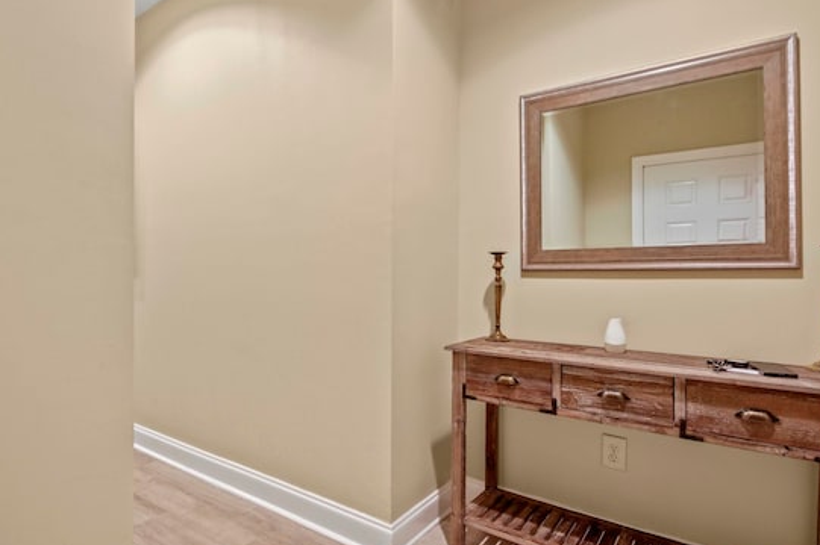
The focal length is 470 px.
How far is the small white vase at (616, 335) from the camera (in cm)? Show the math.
Edge pixels: (615, 317), (615, 351)
Actual size ≈ 12.1 cm
Size in pixels = 351 - 317 = 34 px
Depth = focal length * actual size / size in pixels = 470 * 12.1 / 34 = 167.3 cm
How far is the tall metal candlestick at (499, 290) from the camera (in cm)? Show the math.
Edge pixels: (498, 251), (498, 341)
Actual size ≈ 37.4 cm
Size in pixels = 341 - 251 = 90 px
Depth = focal length * actual size / size in pixels = 470 * 37.4 / 90 = 195.3 cm
